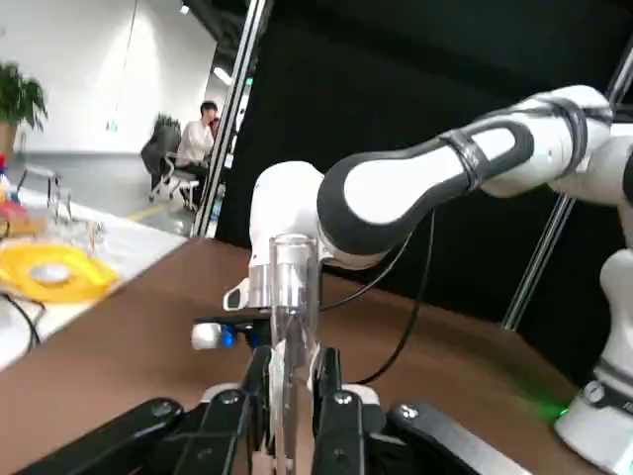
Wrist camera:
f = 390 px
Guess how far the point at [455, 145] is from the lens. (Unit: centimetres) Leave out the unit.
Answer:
40.1
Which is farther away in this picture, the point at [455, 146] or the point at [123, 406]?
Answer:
point at [123, 406]
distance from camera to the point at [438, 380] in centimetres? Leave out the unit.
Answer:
80.5
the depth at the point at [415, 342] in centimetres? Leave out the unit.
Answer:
96.4
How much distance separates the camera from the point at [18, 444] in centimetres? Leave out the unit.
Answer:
40.8
